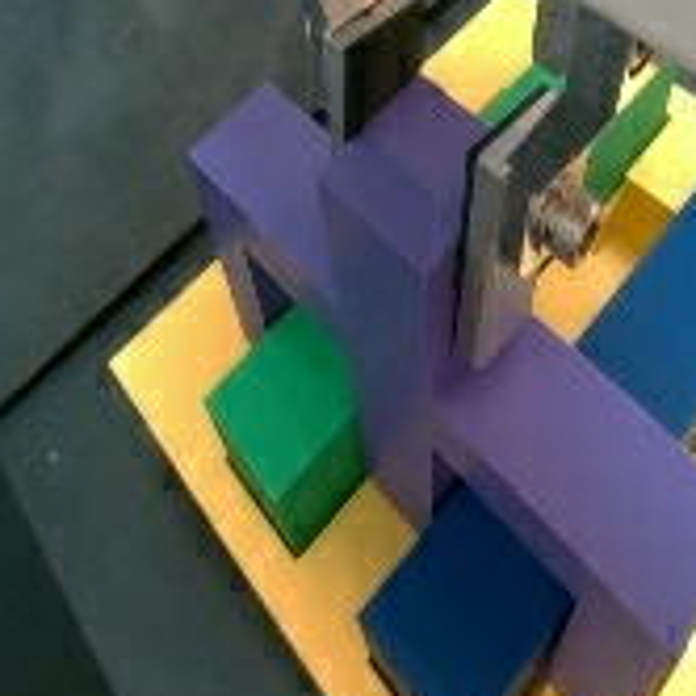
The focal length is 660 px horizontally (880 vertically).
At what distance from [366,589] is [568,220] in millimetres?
119

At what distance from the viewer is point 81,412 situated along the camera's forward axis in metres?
0.315

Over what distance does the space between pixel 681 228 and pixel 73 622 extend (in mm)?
251

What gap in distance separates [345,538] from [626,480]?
9.7 centimetres

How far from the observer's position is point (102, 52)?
0.329 metres

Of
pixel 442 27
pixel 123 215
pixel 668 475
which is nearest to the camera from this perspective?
pixel 668 475

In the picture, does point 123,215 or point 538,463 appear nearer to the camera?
point 538,463

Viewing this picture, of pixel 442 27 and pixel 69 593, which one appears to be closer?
pixel 69 593

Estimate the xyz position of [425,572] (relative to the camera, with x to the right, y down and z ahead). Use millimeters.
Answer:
(20, 44, 167)

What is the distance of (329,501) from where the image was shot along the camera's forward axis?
207 mm

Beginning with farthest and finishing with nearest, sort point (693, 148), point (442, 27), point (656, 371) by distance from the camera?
point (442, 27)
point (693, 148)
point (656, 371)

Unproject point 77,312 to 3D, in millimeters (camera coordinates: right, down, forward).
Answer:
(-131, -13, 327)

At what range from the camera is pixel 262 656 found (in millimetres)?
248

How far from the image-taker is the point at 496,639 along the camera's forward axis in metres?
0.157

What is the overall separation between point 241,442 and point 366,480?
0.044 meters

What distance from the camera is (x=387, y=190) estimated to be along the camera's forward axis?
131 millimetres

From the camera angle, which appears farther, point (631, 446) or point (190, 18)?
point (190, 18)

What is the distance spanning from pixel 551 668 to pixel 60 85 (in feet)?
0.952

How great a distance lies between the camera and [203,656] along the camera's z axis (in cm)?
25.2

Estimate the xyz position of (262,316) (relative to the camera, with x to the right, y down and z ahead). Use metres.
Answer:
(-0.028, -0.008, 0.221)

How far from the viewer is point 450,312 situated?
13.4cm

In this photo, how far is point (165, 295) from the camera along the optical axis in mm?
339

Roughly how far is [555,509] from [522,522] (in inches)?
0.41
